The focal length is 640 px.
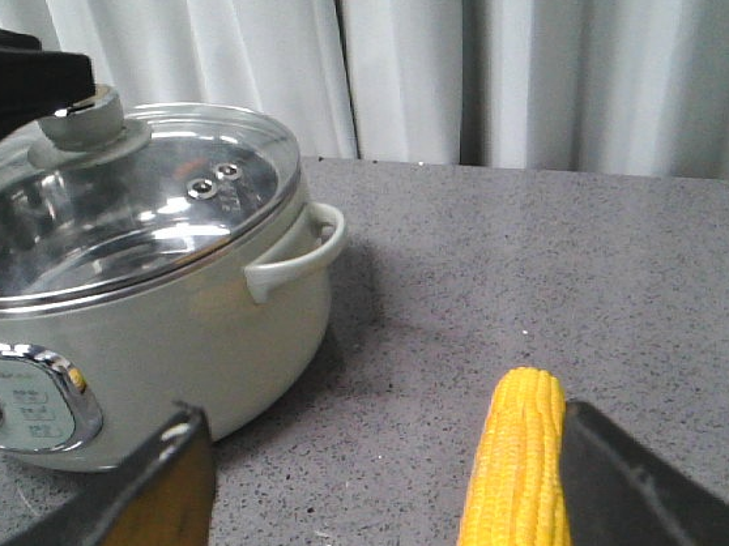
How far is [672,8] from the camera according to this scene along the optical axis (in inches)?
21.20

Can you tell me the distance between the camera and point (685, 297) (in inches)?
18.03

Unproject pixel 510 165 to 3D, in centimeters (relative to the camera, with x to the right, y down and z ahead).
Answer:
(15.3, -11.3, 66.8)

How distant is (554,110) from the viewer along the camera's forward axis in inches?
24.96

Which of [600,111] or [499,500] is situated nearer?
[499,500]

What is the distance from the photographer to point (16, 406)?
322mm

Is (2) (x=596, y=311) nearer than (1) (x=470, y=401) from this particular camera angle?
No

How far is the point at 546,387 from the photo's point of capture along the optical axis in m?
0.354

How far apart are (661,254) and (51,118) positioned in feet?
1.427

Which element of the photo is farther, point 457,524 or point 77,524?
point 457,524

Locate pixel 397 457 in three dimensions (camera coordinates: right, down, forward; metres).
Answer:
(0.020, 0.108, 0.374)

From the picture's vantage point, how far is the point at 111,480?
8.2 centimetres

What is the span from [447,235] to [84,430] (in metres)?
0.331

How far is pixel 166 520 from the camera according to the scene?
0.082 meters

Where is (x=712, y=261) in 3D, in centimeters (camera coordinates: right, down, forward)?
(26.7, -0.9, 48.7)

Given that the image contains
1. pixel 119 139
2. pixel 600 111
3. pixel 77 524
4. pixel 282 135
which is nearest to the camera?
pixel 77 524

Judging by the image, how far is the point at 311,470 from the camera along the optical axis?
1.223 feet

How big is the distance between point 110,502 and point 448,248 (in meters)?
0.477

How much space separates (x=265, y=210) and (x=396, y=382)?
0.493ft

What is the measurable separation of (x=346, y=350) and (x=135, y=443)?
15.5cm

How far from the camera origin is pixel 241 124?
457 mm

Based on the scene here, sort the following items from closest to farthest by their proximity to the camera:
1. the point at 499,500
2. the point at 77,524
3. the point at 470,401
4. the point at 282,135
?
the point at 77,524
the point at 499,500
the point at 470,401
the point at 282,135

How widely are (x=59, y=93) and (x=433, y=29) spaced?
0.390m
